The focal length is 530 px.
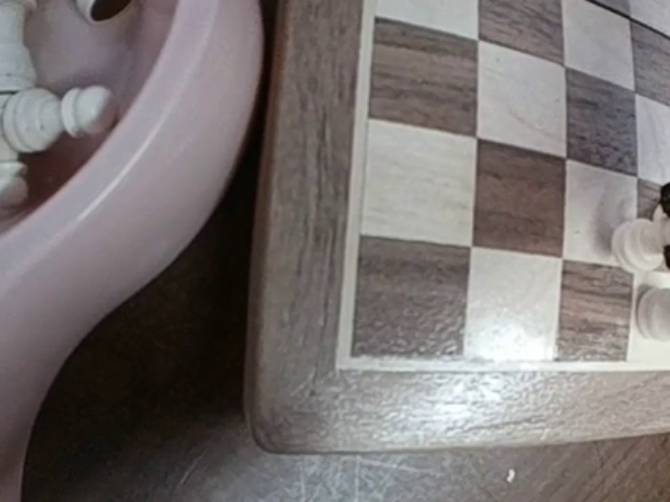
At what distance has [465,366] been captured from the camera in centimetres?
13.4

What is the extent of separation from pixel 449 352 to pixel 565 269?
0.144 feet

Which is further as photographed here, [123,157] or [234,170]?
[234,170]

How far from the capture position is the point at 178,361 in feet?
0.462

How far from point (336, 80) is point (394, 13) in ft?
0.089

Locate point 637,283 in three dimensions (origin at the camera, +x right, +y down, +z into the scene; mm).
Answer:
(97, 9, 150)

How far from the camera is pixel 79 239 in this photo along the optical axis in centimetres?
9.3

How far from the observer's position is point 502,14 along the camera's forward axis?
142 mm

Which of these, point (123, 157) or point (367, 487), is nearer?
point (123, 157)

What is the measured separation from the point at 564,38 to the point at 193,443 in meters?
0.166

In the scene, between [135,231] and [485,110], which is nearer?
[135,231]

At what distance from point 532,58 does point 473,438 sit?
0.111 metres

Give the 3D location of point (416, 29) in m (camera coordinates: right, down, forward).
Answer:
(0.022, -0.061, 0.135)

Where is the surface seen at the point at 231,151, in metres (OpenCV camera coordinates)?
(-0.026, -0.025, 0.129)

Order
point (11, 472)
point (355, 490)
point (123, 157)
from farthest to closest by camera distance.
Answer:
point (355, 490), point (11, 472), point (123, 157)

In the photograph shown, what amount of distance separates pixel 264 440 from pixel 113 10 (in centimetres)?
12.0

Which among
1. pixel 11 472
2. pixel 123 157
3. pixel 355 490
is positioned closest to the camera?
pixel 123 157

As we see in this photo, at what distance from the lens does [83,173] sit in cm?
9.1

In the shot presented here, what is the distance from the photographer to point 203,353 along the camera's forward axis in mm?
142

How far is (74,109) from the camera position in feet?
0.352

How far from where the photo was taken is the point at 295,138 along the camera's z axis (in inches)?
4.96

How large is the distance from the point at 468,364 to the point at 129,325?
0.305 ft

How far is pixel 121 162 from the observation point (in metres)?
0.093
